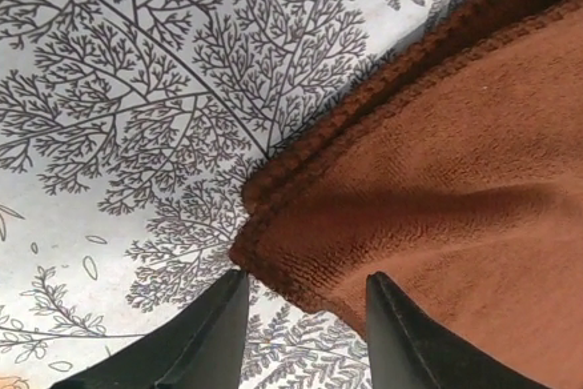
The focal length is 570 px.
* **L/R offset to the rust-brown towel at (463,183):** 51 millimeters right
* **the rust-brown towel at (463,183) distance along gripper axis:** 46 millimeters
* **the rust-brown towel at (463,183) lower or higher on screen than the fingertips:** higher
